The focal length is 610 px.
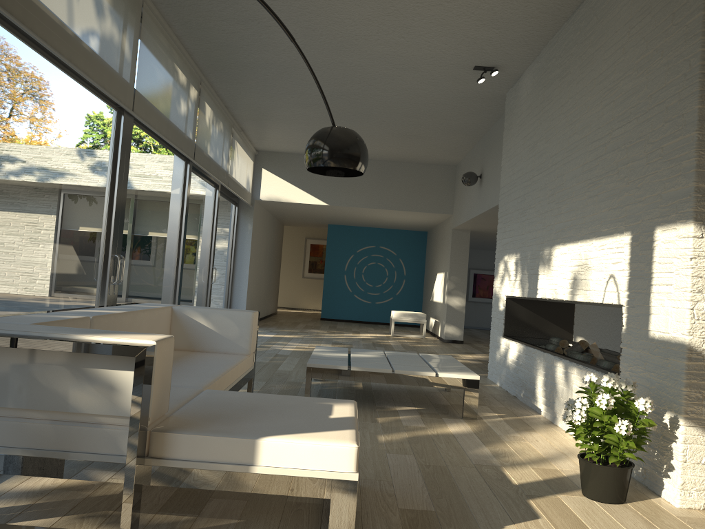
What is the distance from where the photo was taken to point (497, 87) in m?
6.42

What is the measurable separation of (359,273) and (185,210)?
7641mm

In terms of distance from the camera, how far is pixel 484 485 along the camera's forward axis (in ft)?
9.31

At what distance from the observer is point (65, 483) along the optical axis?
96.8 inches

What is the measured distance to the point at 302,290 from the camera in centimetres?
1773

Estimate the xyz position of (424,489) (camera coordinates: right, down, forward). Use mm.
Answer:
(320, 1035, 2716)

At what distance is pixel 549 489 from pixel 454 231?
7863 millimetres

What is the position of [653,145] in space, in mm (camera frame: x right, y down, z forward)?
(1578, -582, 3206)

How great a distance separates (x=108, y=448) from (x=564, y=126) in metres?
3.90

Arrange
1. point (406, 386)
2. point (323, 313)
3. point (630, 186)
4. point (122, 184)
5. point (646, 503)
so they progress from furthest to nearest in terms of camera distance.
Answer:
point (323, 313) > point (406, 386) > point (122, 184) > point (630, 186) > point (646, 503)

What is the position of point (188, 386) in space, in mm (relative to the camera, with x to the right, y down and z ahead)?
(-743, 585, 2763)

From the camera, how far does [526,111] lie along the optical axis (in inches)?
225

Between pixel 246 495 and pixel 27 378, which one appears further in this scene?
pixel 246 495

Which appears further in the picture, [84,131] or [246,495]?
[84,131]

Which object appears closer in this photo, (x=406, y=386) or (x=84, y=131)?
(x=84, y=131)

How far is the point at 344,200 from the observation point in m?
10.5

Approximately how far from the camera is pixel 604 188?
378cm

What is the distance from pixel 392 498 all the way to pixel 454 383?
181 cm

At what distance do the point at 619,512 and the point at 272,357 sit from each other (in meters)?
4.63

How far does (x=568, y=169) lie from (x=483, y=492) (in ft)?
8.56

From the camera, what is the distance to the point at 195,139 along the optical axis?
708 cm

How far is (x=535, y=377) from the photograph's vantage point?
4849 millimetres

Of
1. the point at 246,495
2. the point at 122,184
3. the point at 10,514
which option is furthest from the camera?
the point at 122,184
